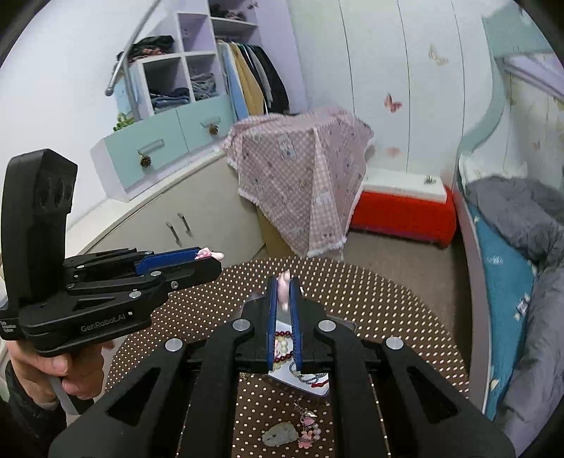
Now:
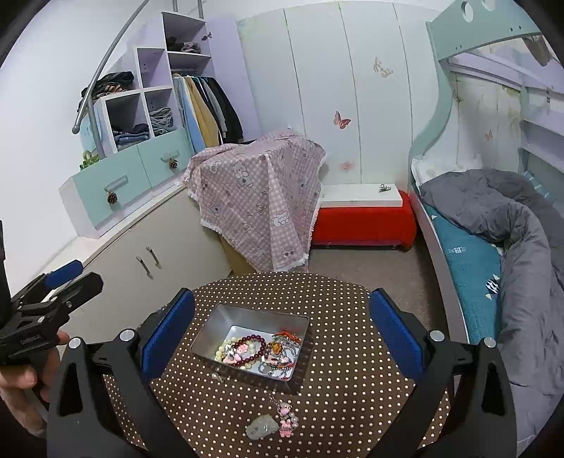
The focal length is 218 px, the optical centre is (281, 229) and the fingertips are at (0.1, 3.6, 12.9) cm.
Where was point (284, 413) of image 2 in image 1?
[307, 423]
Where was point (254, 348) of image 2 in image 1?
[286, 346]
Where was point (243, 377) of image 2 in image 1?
[269, 378]
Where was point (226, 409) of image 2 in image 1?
[245, 409]
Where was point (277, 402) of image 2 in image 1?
[302, 410]
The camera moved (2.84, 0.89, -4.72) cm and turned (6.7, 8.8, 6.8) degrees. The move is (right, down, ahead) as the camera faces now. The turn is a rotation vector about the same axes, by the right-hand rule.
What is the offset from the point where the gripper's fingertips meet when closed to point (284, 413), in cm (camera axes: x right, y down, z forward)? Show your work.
Same point in image 1: (307, 423)
Lens distortion: too large to triangulate
Depth ≈ 19.6 cm
Right of the camera ≈ 0.4 cm
Down from the camera ≈ 22.6 cm
Offset = (right, down, depth) − fingertips = (0.4, 22.6, 19.6) − (0.1, 3.6, 12.9) = (0.3, 19.0, 6.7) cm
Between the fingers? no
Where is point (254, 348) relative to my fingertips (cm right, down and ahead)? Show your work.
Same point in image 1: (286, 346)
Lens distortion: too large to triangulate
Depth ≈ 29.3 cm
Right of the camera ≈ -4.1 cm
Down from the camera ≈ 18.0 cm
Offset = (right, down, depth) − fingertips = (-4.1, 18.0, 29.3) − (0.1, 3.6, 12.9) = (-4.2, 14.4, 16.4) cm
Between the fingers? no
